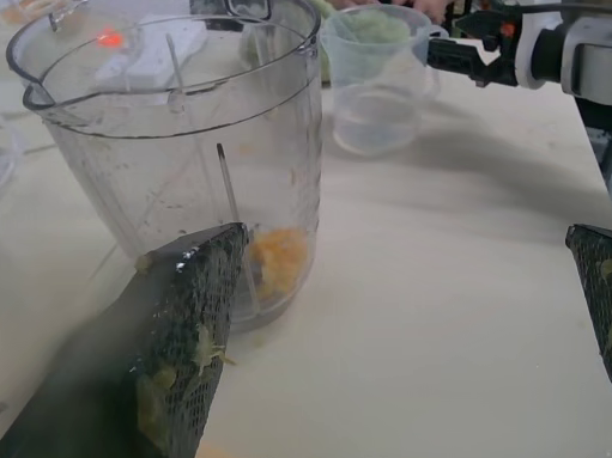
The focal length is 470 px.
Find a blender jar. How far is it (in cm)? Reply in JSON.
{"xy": [177, 142], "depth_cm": 17.9}
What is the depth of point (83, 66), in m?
0.220
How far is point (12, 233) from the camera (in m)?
0.358
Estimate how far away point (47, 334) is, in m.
0.256
